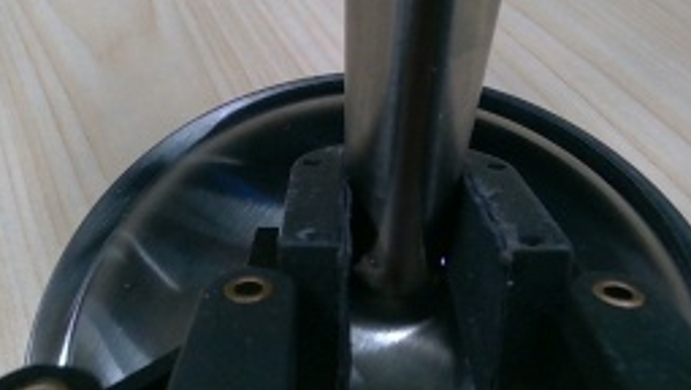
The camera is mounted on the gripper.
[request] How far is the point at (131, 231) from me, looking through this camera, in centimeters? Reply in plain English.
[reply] Roughly 12.3 cm from the viewpoint.
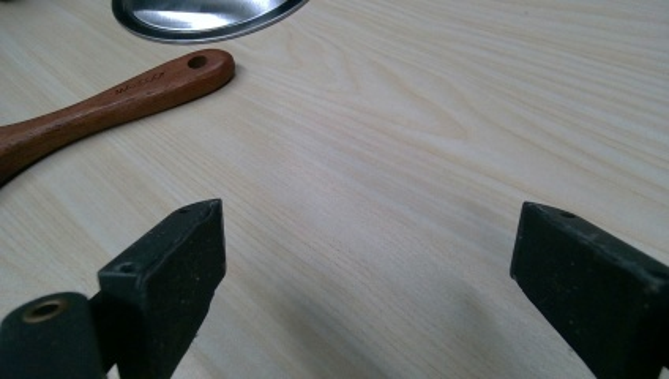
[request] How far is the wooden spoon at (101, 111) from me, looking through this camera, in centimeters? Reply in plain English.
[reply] Roughly 16.3 cm from the viewpoint.
